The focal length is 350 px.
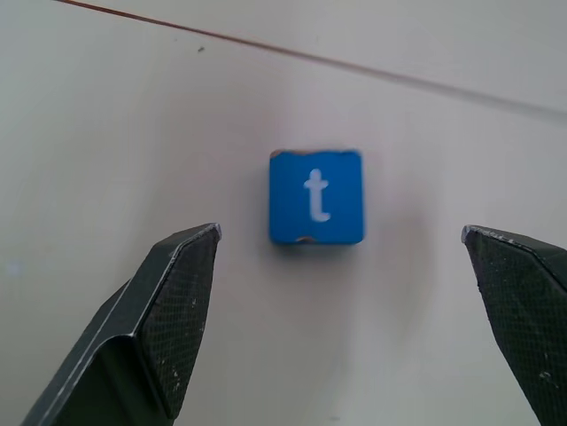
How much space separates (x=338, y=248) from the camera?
0.381 ft

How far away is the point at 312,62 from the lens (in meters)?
0.14

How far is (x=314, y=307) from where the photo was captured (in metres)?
0.11

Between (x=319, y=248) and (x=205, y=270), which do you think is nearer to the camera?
(x=205, y=270)

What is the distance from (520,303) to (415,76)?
0.10 m

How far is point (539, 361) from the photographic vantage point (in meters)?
0.07

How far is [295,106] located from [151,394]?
0.10 m

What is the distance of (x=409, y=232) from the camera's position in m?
0.12

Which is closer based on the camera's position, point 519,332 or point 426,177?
point 519,332

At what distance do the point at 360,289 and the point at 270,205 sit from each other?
4.0cm

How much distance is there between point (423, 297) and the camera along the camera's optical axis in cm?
11.5

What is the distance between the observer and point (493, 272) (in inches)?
3.38

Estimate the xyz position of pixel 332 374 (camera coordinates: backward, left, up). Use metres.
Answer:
(-0.108, -0.017, -0.050)

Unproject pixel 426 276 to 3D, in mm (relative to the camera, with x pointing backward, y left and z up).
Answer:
(-116, -49, -21)

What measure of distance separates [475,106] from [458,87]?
0.40 inches

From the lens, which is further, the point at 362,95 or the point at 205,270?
the point at 362,95

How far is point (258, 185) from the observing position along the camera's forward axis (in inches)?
4.62

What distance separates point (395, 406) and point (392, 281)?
0.125 ft

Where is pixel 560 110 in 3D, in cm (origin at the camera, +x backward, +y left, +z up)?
(-14.0, -11.4, 4.1)

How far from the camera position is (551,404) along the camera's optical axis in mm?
67

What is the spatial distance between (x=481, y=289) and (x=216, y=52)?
119 mm
